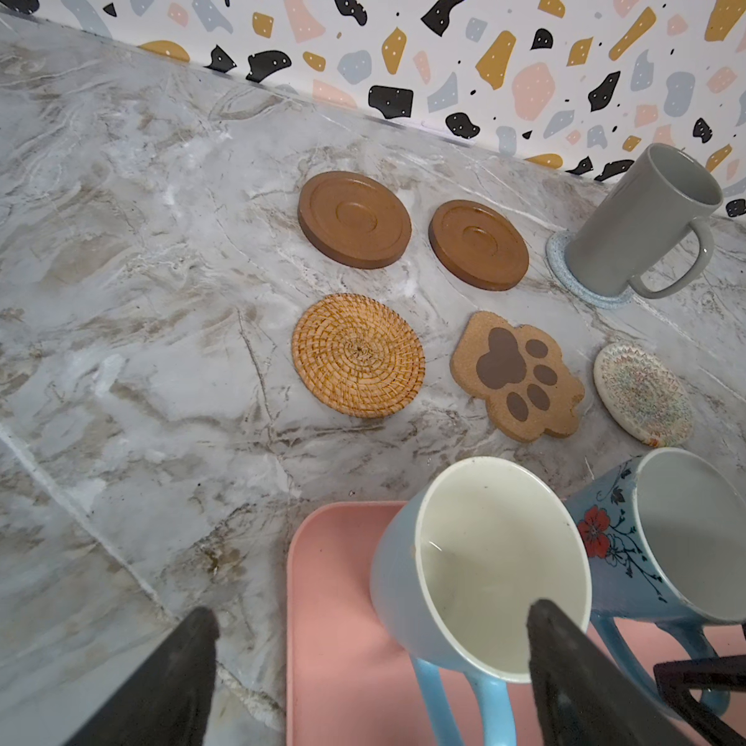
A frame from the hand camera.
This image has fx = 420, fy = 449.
how far ahead along the gripper direction is the tray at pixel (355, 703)
I need it in centimetres. No need to be exact. 7 cm
how far ahead along the gripper direction is the tan rattan coaster at pixel (355, 345)
I need it in centimetres. No need to be exact. 24 cm
how far ahead along the gripper direction is the cork paw coaster at pixel (508, 361)
I need it in centimetres. No need to be exact. 27 cm
how far ahead along the gripper direction is the plain light blue mug at pixel (479, 547)
I need it in centimetres. No need to be exact. 11 cm
In the wrist camera, up or down from the end effector centerline, how far is the tray? I need it in centimetres. No need to be exact. down 15 cm
The cork paw coaster at pixel (508, 361) sideways from the fingers: how far? I need it in centimetres. No need to be exact. right 12 cm
To grab the tan rattan coaster at pixel (355, 345), do I steer left or right? left
